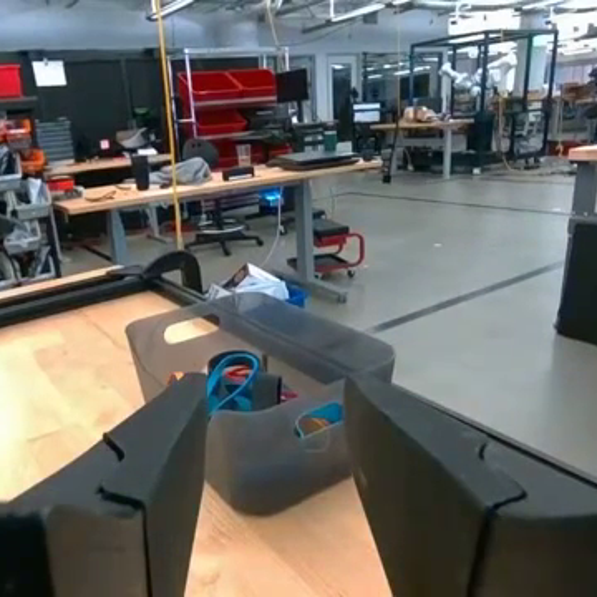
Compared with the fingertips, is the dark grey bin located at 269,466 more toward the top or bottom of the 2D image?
bottom

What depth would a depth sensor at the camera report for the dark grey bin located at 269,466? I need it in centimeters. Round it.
33 centimetres

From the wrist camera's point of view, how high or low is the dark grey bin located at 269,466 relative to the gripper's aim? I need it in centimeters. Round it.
down by 15 centimetres

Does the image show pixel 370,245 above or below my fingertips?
above

